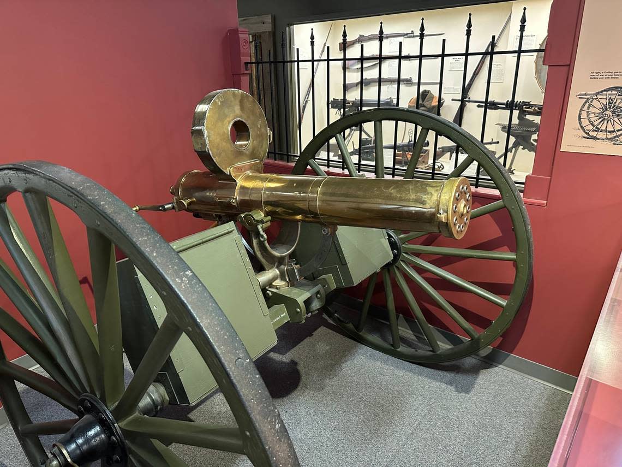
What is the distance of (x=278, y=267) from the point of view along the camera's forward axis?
182cm

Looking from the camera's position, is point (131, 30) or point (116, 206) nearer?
point (116, 206)

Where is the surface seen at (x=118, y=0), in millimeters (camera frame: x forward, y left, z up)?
(2270, 979, 1186)

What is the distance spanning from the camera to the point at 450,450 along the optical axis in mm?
1838

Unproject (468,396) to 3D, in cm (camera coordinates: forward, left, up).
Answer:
(213, -75, -78)

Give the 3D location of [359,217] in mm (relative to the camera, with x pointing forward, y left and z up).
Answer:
(1406, -154, 50)

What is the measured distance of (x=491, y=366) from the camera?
7.73 feet

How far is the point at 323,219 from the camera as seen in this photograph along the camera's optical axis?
4.99 ft

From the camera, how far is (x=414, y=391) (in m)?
2.17

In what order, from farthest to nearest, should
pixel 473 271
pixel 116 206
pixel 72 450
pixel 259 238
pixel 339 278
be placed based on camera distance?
pixel 473 271 > pixel 339 278 > pixel 259 238 > pixel 72 450 > pixel 116 206

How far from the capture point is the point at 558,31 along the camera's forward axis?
180 cm

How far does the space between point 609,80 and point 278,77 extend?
366 centimetres

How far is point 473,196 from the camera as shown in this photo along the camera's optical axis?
2180 millimetres

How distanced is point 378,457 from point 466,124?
2.54 metres

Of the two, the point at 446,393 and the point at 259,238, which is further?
the point at 446,393

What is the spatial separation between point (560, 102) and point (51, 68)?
2286 mm

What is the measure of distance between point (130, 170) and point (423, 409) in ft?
6.51

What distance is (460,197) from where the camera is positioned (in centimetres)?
124

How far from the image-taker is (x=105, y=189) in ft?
2.64

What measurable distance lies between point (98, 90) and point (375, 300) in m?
1.97

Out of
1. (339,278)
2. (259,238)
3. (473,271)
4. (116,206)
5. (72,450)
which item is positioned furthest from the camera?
(473,271)

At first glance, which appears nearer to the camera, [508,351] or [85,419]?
[85,419]

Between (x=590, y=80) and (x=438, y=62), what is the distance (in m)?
1.92
